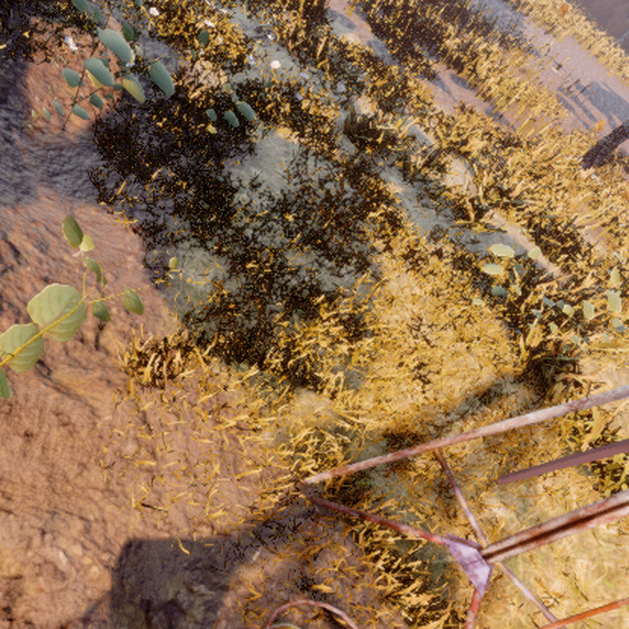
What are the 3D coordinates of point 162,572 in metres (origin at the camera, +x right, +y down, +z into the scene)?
(-1.61, 2.73, 4.88)

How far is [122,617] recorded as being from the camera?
415 centimetres

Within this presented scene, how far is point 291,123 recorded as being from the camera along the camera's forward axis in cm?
1184

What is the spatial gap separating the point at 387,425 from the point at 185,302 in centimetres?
385

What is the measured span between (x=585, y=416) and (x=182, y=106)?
9881 millimetres

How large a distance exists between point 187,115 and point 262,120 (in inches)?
88.5

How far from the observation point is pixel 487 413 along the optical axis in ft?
29.2

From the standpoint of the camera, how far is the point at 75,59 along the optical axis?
901cm

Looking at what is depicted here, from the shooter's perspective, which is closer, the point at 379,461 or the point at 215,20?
the point at 379,461

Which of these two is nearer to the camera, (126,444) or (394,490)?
(126,444)

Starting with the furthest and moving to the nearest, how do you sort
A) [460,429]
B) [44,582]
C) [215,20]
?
[215,20]
[460,429]
[44,582]

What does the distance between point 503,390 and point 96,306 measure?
732cm

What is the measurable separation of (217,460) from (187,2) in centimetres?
1246

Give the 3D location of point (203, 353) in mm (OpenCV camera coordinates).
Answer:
(-1531, 547, 6478)

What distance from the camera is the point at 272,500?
17.8 feet

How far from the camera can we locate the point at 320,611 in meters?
4.71

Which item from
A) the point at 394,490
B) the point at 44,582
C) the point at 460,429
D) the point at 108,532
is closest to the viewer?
the point at 44,582

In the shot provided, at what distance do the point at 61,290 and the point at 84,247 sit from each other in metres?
0.75

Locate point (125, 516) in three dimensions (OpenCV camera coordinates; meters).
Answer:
(-2.03, 2.15, 4.90)

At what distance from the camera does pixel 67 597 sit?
396 centimetres

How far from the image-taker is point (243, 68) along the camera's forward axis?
1273cm

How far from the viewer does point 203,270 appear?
27.6 ft

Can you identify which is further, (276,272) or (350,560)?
(276,272)
